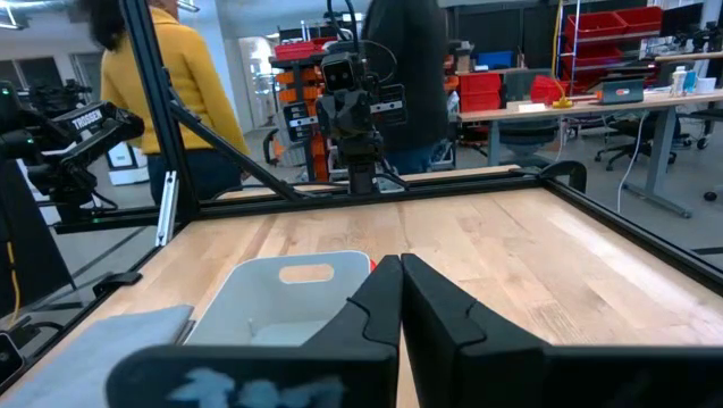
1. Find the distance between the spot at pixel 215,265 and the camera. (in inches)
around 22.1 inches
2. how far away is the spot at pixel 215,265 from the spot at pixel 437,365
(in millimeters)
around 552 millimeters
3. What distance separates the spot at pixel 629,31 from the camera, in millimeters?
around 3442 millimeters
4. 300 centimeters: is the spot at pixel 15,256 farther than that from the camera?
no
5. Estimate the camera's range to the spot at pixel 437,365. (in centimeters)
around 6.8 centimeters
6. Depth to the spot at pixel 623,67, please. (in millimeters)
around 3364 millimeters
